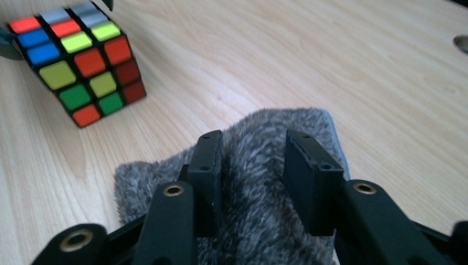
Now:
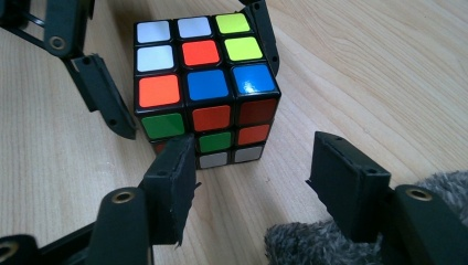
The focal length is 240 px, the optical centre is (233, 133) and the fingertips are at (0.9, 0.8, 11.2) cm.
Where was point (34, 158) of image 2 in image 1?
out of view
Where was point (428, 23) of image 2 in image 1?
[282, 16]
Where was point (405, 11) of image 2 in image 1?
[266, 9]
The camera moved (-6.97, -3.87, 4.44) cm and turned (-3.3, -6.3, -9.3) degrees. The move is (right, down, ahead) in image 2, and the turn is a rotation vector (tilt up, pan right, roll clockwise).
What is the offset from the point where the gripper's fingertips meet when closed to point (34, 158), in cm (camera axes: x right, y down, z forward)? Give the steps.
In image 1: out of view, so can't triangulate
Estimated depth ≈ 13.3 cm
Right of the camera = (x - centre x) * depth / focal length = (34 - 233) * 13.3 / 240 = -11.0 cm
Down from the camera = (y - centre y) * depth / focal length = (158 - 133) * 13.3 / 240 = 1.4 cm
Offset = (right, down, depth) - fingertips = (-11.0, 1.4, 13.3) - (0.9, 0.8, 11.2) = (-11.9, 0.6, 2.1) cm
Is that point where the fingertips would close? no
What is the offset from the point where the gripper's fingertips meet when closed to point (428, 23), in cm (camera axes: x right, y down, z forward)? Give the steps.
In image 1: (282, 16)
Lens distortion: small
With the camera's turn undone = (282, 16) rotated by (3.3, 6.3, 9.3) degrees = (333, 6)
Parallax in x = 333 - 428 = -95 px
Pixels from centre = 333 - 233 = 100 px
Depth = (focal length * move right - pixels from centre * move ahead) / parallax = (240 * (-6.97) - 100 * 4.44) / (-95) = (-1672.8 - 444) / (-95) = -2116.8 / (-95) = 22.3 cm
Right of the camera ≈ 18.4 cm
Down from the camera ≈ -10.2 cm
Offset = (right, down, depth) - fingertips = (18.4, -10.2, 22.3) - (0.9, 0.8, 11.2) = (17.5, -11.0, 11.1) cm
Is that point where the fingertips would close? no
